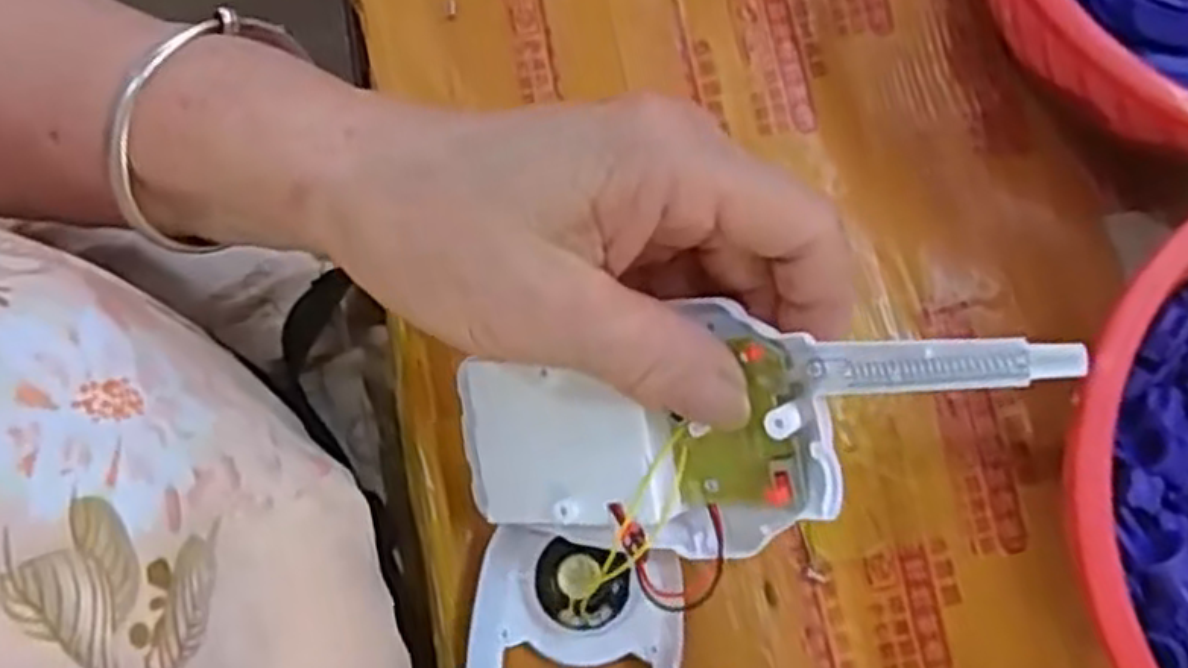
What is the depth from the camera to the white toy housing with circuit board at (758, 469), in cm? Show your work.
Edges: (475, 501), (1085, 351)
Actual size across the line of sight ≈ 15.7 cm
Size in the image = √((1085 - 475)² + (501 - 351)²) = 628 px
Focal length ≈ 1030 px
Depth = focal length · actual size / size in the image = 1030 · 15.7 / 628 = 25.8 cm
